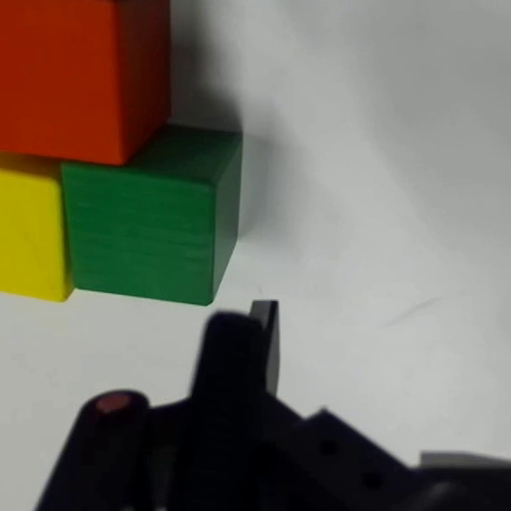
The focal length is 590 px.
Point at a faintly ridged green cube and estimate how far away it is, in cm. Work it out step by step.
Location: (151, 209)
Edges: (142, 296), (154, 137)
Size in pixels = sqrt((154 - 142)^2 + (296 - 137)^2) = 159 px
Physical size ≈ 5.7 cm
Distance = focal length * physical size / size in pixels = 590 * 5.7 / 159 = 21.2 cm
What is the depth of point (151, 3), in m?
0.192
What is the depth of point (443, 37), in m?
0.211
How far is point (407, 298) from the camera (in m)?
0.268
